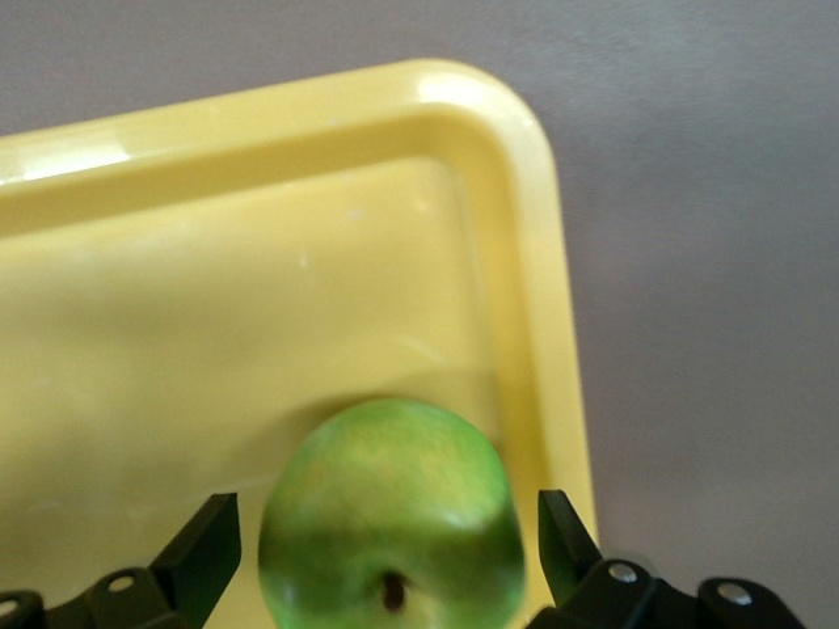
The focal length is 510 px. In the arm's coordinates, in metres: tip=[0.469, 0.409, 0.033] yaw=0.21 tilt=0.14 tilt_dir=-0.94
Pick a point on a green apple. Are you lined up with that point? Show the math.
Green apple: at (391, 524)
Going straight down, the gripper lands at: (389, 501)
Error right in the image ≈ 0.001 m
Error up in the image ≈ 0.015 m, after correcting for the viewing angle (in raw pixels, the point is below the landing spot)
Image right, in the arm's axes = (cos(yaw), sin(yaw)) = (cos(0.21), sin(0.21)) = (0.978, 0.208)
Image up, in the arm's axes = (-sin(yaw), cos(yaw)) = (-0.208, 0.978)
Move = error right × image right + error up × image up = 0.001 × (0.978, 0.208) + 0.015 × (-0.208, 0.978) = (-0.002, 0.015) m
Goal = tip + move = (0.469, 0.409) + (-0.002, 0.015) = (0.467, 0.424) m
Distance to move = √((-0.002)² + 0.015²) = 0.015 m
Lined up (within 0.02 m)? 0.015 < 0.02, so yes
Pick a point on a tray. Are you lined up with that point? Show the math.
Tray: at (234, 267)
Going straight down, the gripper lands at: (389, 501)
Error right in the image ≈ -0.051 m
Error up in the image ≈ 0.072 m
Image right, in the arm's axes = (cos(yaw), sin(yaw)) = (cos(0.21), sin(0.21)) = (0.978, 0.208)
Image up, in the arm's axes = (-sin(yaw), cos(yaw)) = (-0.208, 0.978)
Move = error right × image right + error up × image up = -0.051 × (0.978, 0.208) + 0.072 × (-0.208, 0.978) = (-0.065, 0.060) m
Goal = tip + move = (0.469, 0.409) + (-0.065, 0.060) = (0.404, 0.469) m
Distance to move = √((-0.065)² + 0.060²) = 0.088 m
Lined up (within 0.02 m)? 0.088 ≥ 0.02, so no
